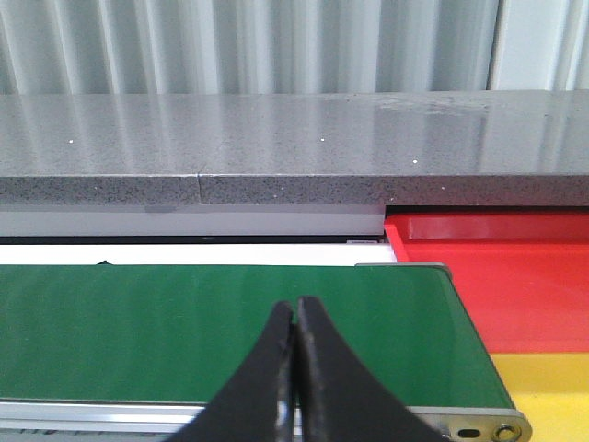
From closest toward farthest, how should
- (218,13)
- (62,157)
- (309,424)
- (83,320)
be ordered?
(309,424) < (83,320) < (62,157) < (218,13)

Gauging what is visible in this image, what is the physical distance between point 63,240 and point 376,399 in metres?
0.61

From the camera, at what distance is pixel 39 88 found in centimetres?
102.0

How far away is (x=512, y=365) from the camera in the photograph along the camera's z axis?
331 mm

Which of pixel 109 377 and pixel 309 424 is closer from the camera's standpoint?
pixel 309 424

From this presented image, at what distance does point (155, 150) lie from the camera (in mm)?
628

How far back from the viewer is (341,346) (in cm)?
8.8

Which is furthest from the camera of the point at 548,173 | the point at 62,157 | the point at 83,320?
the point at 62,157

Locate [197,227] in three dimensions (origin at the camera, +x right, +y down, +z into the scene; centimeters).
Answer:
(-12.7, 2.1, 57.2)

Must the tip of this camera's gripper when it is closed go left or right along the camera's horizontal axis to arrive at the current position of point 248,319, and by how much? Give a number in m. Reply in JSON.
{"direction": "left", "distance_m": 0.035}

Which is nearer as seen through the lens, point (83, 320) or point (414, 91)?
point (83, 320)

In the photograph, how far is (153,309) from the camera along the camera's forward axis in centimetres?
33.0

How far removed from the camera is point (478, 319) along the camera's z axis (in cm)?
41.0

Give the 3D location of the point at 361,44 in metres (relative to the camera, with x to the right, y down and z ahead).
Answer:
(0.135, -0.352, 0.955)

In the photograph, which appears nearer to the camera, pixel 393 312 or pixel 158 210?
pixel 393 312

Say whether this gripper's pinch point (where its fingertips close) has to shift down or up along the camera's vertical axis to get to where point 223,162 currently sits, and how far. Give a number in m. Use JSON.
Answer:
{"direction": "up", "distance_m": 0.094}

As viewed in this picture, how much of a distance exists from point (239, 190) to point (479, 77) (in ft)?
2.25

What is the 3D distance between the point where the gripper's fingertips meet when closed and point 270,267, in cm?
26.3

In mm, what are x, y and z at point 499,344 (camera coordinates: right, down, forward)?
(151, 100, 341)

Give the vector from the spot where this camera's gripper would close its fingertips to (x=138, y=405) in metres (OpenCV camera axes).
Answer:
(-0.087, 0.074, 0.131)

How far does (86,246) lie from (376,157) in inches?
15.25

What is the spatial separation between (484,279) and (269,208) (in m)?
0.25

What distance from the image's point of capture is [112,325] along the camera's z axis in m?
0.31

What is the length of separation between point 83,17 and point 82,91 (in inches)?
6.12

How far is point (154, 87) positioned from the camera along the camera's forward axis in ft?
3.29

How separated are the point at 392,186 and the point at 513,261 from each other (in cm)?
15.7

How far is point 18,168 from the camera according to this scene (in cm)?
56.3
